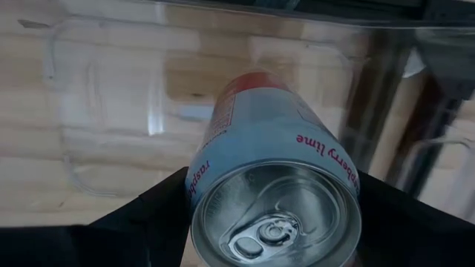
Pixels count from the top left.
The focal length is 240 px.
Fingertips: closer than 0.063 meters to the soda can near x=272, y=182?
Yep.

